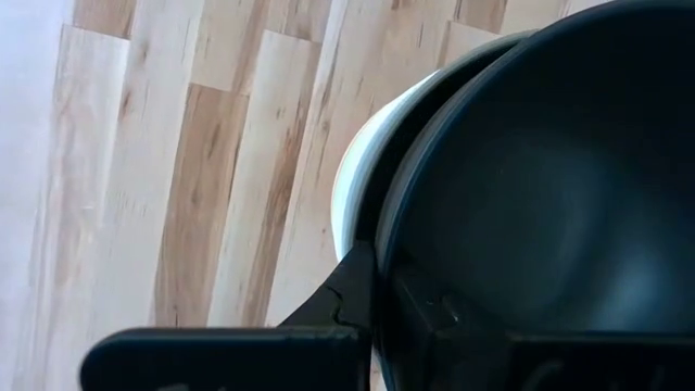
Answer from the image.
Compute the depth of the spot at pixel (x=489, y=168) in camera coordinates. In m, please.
0.126 m
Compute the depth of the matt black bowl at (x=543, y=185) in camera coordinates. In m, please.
0.133 m
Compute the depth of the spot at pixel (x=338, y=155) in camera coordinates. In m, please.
0.271 m
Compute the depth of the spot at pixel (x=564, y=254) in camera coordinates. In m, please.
0.140 m
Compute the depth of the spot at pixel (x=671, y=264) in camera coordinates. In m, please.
0.139 m
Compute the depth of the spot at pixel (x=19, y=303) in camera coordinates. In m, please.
0.257 m
